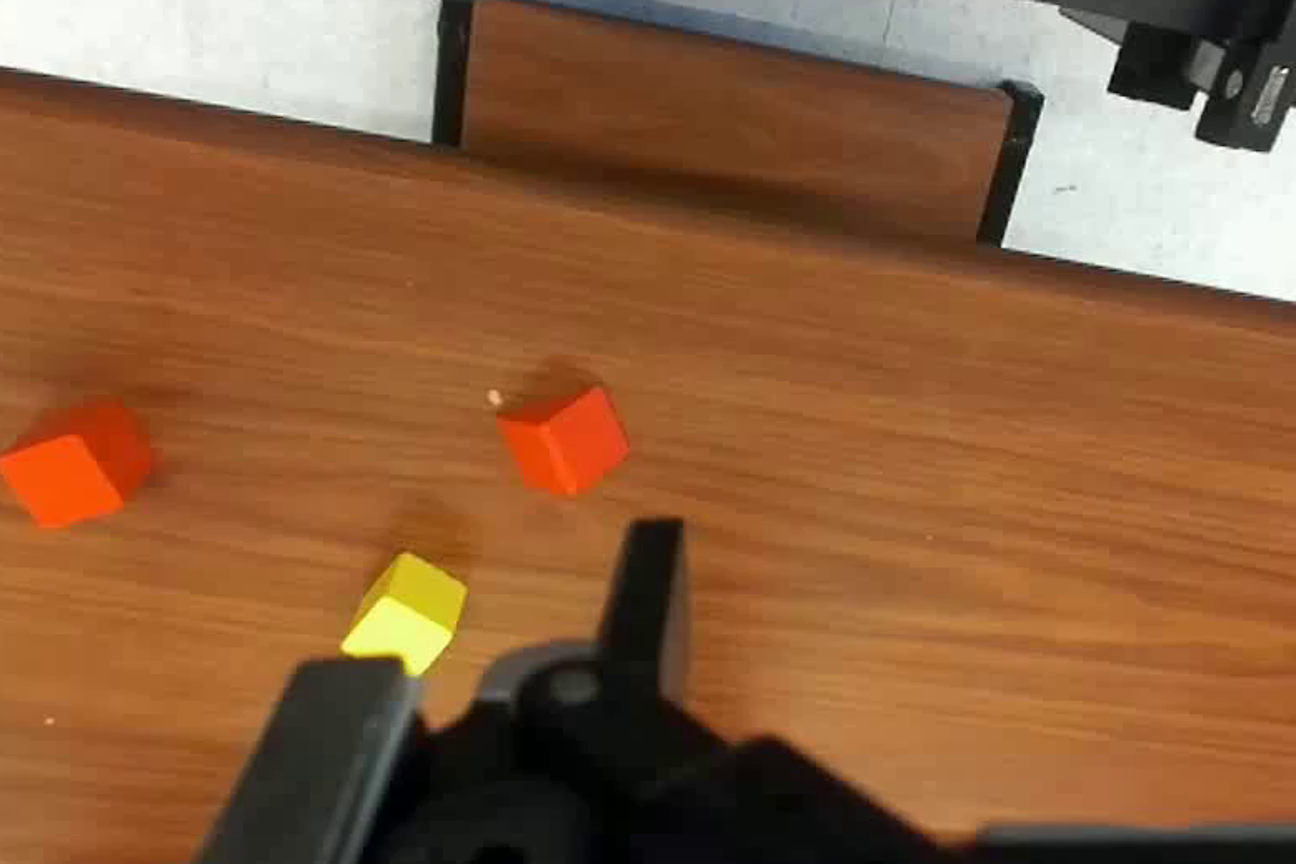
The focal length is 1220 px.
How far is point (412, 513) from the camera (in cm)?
44.1
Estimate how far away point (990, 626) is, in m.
0.475
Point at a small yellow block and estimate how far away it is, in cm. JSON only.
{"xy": [412, 601], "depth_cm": 42.3}
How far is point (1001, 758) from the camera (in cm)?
51.2
